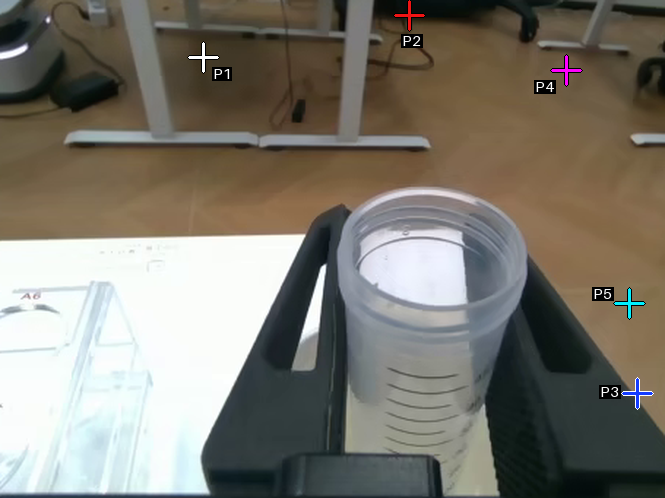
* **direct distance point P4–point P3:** 1.83 m
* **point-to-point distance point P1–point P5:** 1.88 m
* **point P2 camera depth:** 2.63 m
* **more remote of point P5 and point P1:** point P1
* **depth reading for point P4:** 2.29 m
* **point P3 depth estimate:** 1.01 m
